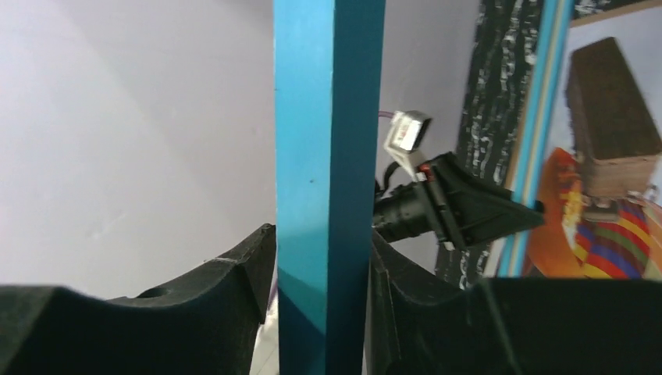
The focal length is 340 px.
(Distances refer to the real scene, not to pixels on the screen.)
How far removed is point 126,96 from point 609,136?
2.425 feet

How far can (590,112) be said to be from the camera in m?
0.411

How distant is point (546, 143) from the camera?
476 millimetres

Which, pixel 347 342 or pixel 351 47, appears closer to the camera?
pixel 351 47

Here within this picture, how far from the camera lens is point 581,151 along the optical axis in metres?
0.420

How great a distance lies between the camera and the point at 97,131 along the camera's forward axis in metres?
0.618

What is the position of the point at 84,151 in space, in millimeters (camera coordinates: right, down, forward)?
(-459, -73, 622)

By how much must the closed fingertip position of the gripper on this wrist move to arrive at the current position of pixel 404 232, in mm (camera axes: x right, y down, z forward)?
(94, 31, 249)

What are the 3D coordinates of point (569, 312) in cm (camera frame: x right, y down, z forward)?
(2.2, 1.1, 3.2)

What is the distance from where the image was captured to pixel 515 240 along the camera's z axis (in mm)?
521

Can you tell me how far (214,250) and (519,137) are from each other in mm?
602

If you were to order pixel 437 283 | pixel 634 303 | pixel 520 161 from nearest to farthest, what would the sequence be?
1. pixel 634 303
2. pixel 437 283
3. pixel 520 161

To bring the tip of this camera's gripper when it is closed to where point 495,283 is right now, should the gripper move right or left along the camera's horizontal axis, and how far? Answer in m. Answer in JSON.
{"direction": "right", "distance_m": 0.024}

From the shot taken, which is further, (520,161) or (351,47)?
(520,161)

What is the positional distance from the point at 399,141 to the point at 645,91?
26.2 centimetres

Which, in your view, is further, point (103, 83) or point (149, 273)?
point (149, 273)

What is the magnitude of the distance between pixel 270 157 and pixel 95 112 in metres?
0.324

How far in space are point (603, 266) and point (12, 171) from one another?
930 mm

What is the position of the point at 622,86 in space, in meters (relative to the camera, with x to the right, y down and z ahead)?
(0.326, -0.117, 0.375)

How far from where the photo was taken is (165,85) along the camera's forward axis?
2.031ft

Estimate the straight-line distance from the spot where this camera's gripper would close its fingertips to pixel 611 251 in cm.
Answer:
39.5

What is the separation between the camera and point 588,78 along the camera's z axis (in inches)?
16.42

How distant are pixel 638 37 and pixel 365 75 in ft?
1.455

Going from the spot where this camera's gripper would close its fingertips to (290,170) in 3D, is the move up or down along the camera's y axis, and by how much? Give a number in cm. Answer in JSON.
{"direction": "up", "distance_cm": 2.4}

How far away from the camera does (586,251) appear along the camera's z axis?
1.326ft

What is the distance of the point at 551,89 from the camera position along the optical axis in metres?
0.474

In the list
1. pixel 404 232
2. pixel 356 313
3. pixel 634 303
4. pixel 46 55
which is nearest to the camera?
pixel 634 303
